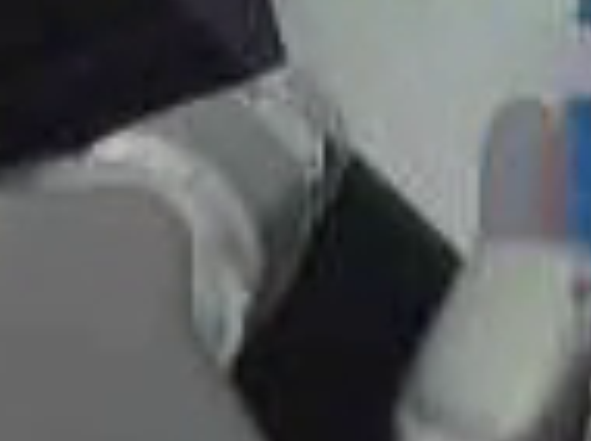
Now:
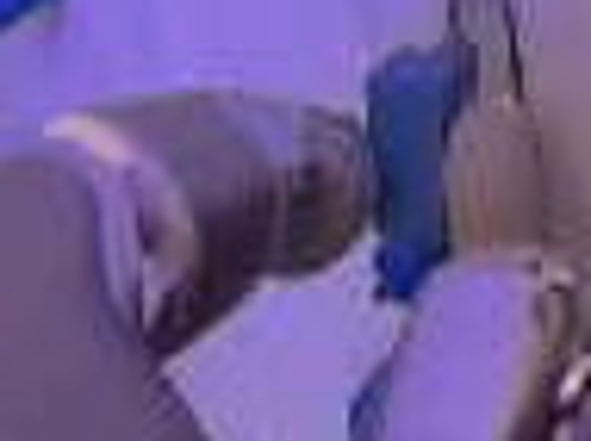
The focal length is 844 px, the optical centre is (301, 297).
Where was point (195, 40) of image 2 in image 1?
out of view
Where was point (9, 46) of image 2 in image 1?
out of view
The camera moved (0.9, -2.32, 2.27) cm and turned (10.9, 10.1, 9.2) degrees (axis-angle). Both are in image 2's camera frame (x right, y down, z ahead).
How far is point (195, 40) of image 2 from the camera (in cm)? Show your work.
In image 1: out of view, so can't triangulate
Depth by eye: about 20.8 cm
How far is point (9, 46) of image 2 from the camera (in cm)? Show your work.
In image 1: out of view, so can't triangulate
Depth by eye: about 29.6 cm
